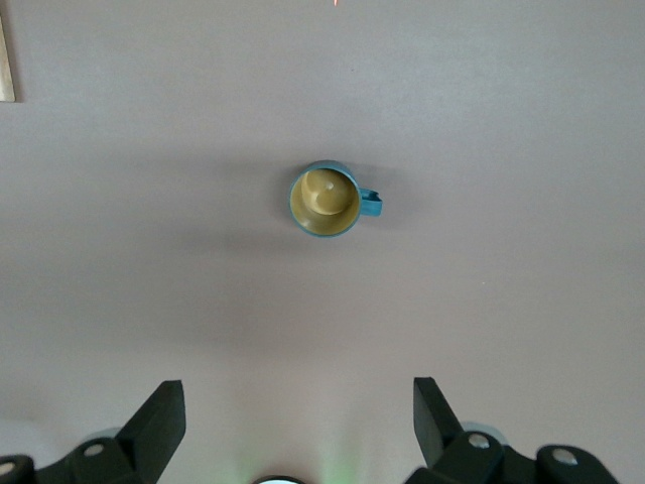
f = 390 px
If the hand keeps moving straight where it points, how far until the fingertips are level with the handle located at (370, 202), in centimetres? 29.3 centimetres.
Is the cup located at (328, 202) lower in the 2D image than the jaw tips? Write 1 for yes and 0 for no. 0.
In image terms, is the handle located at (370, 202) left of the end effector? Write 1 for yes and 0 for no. 0
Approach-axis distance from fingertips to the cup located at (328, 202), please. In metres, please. 0.367 metres.
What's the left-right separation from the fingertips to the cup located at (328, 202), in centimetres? Right: 1.8 centimetres.
